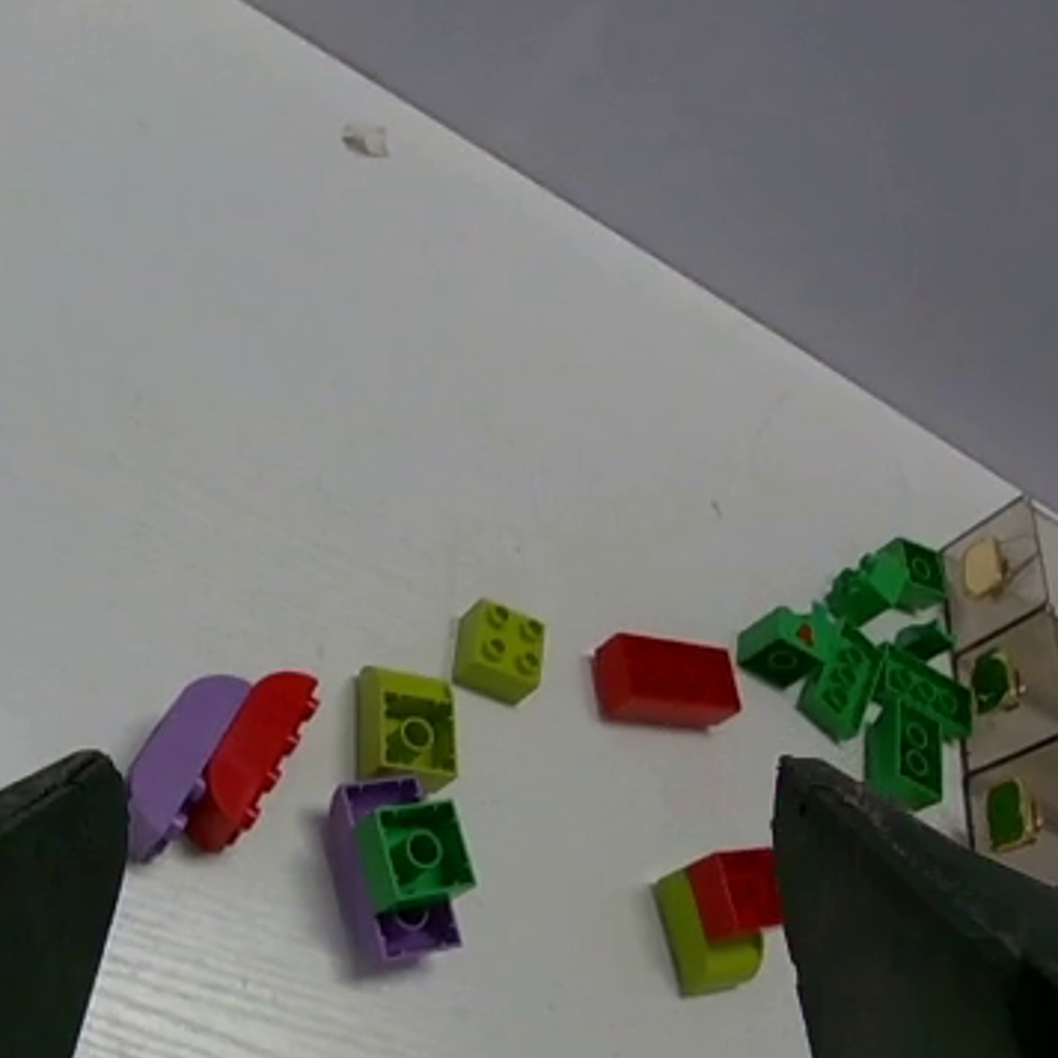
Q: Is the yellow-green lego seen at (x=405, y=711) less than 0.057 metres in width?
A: yes
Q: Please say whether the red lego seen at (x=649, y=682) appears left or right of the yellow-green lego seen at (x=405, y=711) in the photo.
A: right
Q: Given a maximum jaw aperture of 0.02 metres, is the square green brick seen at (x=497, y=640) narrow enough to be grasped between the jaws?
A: no
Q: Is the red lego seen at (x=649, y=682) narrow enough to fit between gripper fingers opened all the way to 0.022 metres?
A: no
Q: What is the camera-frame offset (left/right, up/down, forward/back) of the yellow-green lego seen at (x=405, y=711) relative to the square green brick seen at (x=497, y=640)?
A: left 0.035 metres, down 0.027 metres, back 0.031 metres
